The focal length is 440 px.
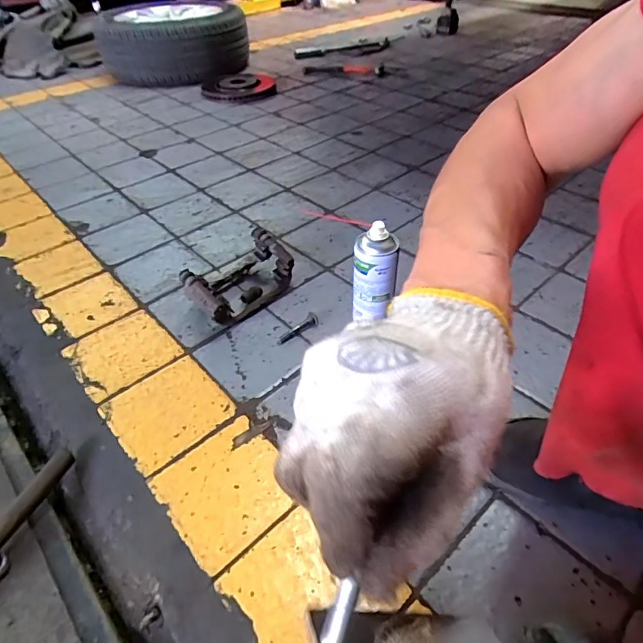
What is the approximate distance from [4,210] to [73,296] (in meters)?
0.44

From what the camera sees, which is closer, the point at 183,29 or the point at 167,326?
the point at 167,326

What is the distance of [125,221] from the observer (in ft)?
3.30

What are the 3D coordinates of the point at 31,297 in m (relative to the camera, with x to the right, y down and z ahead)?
(-0.540, -0.045, 0.821)

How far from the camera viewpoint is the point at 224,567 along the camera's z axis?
1.567 ft

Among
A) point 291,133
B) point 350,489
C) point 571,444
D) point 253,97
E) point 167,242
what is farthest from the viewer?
point 253,97

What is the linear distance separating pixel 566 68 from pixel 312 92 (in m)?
1.50

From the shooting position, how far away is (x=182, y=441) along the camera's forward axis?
593 millimetres

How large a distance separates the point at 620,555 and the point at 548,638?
0.16 meters

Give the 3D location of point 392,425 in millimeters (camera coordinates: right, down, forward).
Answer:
(25, 37, 156)

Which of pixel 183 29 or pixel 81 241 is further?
pixel 183 29

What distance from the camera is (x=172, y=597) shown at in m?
0.47

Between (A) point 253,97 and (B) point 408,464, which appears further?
(A) point 253,97

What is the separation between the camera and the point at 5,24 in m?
2.03

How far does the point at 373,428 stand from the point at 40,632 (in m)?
0.53

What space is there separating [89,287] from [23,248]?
23.9 centimetres

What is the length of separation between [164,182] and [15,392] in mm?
653

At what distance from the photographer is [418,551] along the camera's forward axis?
166 millimetres

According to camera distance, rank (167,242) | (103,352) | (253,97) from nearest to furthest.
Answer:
(103,352) < (167,242) < (253,97)

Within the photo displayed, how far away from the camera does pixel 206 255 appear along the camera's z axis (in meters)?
0.90

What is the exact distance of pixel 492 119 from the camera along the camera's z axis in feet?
1.14

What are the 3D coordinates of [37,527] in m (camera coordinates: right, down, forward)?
(-0.353, 0.256, 0.547)

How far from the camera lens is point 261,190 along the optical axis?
1.10m
